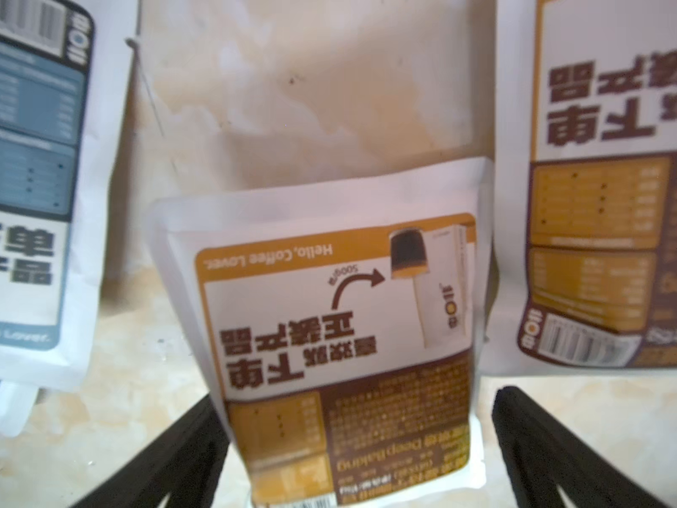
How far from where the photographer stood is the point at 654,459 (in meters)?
0.119

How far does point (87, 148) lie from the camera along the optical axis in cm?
9.0

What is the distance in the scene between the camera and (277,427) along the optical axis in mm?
79

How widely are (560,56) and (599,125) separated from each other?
1.8 cm

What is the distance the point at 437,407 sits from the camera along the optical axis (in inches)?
3.31

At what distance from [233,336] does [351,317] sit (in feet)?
0.098

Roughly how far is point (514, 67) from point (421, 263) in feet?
0.177

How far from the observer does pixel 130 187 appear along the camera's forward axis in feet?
0.342

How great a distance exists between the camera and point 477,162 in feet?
0.265

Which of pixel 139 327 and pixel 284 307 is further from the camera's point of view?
pixel 139 327

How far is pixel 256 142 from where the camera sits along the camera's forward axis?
0.308 ft

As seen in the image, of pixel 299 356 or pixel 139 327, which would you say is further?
pixel 139 327

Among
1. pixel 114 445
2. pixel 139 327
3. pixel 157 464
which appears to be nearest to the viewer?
pixel 157 464

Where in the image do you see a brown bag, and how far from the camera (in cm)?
(347, 329), 7.6 cm

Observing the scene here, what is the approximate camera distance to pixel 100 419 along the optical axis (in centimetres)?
14.2

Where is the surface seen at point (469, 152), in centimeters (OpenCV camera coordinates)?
(4.2, -3.0, 8.7)

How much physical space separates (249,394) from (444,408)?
57 millimetres

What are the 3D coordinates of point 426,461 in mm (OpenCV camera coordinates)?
(28, 61, 88)
